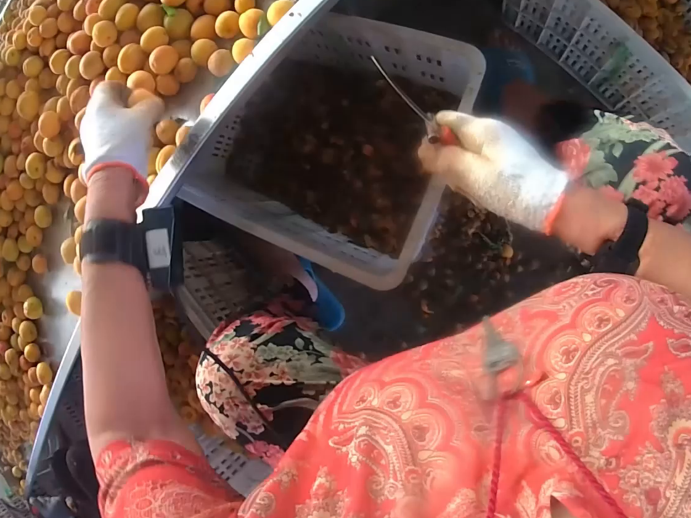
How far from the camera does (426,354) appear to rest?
273mm

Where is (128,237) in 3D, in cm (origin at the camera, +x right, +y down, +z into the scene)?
(-18.5, -1.3, 28.4)

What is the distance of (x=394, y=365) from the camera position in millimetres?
273

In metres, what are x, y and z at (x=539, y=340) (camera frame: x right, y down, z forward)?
(0.120, 0.054, 0.210)

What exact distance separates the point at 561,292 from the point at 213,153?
30.01 inches

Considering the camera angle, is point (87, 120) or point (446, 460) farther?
point (87, 120)

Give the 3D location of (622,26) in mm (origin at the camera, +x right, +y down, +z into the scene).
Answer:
(410, -330, 363)

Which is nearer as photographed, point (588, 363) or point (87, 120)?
point (588, 363)

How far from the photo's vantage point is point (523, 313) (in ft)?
0.788

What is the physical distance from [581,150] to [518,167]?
6.46 inches

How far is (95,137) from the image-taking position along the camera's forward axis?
27.9cm

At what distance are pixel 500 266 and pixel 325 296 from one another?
0.370m

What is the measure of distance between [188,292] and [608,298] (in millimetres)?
661

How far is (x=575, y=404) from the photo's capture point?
0.166 metres

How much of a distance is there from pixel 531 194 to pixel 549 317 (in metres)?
0.091

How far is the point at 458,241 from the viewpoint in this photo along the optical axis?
71.6 cm

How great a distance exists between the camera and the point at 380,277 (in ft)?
1.620

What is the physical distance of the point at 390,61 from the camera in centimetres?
60.6

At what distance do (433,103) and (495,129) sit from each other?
402 millimetres

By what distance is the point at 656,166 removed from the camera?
0.244 metres
